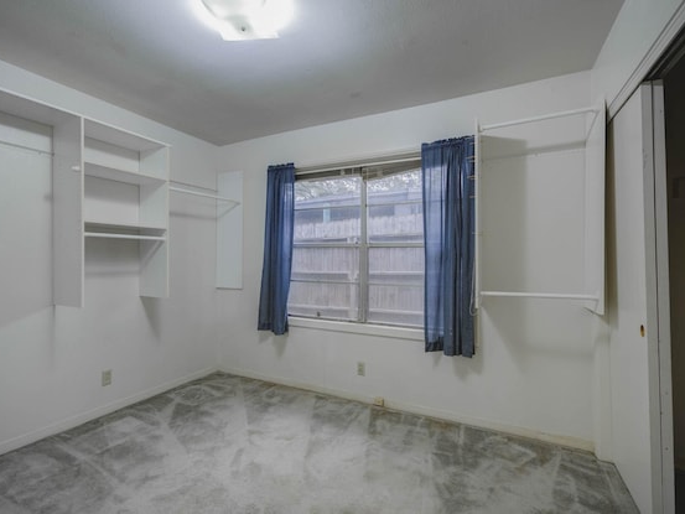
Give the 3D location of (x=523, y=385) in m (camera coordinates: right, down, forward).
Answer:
(1.27, 0.91, 2.50)

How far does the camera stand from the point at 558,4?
1.75 meters

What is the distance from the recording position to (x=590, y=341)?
2353mm

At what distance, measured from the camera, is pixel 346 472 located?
6.65ft

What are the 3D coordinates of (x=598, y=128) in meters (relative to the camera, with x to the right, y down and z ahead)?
(1.46, -0.74, 2.05)

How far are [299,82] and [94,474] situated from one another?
9.19ft

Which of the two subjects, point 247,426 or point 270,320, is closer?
point 247,426

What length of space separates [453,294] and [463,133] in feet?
4.07

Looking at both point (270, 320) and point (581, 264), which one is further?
point (270, 320)

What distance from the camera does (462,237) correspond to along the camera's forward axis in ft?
8.38

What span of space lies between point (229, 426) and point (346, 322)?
126cm

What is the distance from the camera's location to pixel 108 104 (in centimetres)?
268

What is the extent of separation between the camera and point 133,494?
5.77 ft

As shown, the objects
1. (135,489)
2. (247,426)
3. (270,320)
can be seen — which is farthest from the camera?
(270,320)

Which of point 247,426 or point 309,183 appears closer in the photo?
point 247,426

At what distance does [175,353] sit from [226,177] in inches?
75.1

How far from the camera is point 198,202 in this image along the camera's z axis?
11.5 feet

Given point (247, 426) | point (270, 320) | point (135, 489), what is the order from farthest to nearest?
point (270, 320) → point (247, 426) → point (135, 489)

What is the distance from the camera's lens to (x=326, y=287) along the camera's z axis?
10.8 ft

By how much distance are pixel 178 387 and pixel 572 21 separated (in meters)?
4.01

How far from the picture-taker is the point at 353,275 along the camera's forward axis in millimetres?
3146

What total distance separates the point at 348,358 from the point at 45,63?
3.09 metres

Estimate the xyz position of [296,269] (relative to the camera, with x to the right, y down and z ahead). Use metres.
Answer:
(-0.47, 0.12, 3.41)
